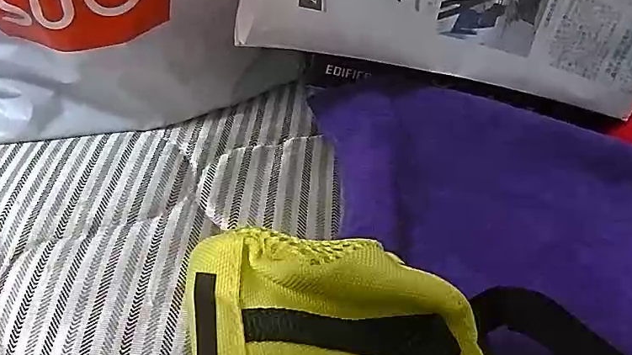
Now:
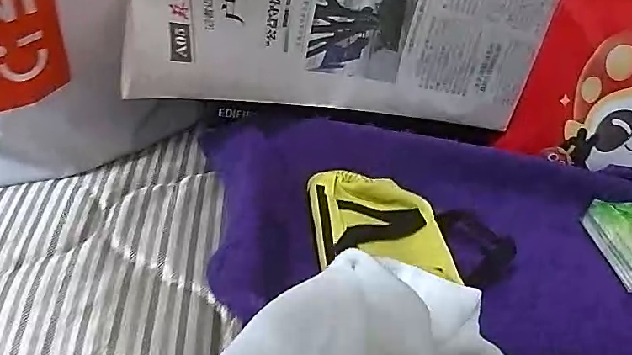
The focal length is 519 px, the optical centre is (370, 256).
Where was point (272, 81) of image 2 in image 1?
[401, 41]
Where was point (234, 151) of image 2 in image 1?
[351, 115]
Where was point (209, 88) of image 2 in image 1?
[335, 42]
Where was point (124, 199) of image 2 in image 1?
[220, 160]
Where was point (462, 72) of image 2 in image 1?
[595, 55]
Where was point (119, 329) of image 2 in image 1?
hidden
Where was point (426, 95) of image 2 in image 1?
[556, 75]
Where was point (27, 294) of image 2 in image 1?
[104, 268]
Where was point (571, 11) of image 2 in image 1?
out of view
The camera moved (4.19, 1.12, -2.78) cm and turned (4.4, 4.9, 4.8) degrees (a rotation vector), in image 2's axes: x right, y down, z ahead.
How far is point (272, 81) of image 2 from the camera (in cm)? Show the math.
Same point in image 1: (401, 41)
Lens distortion: too large to triangulate
Depth by eye: about 28.2 cm
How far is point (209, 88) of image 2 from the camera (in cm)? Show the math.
Same point in image 1: (335, 42)
Lens distortion: too large to triangulate
Depth by eye: about 24.7 cm
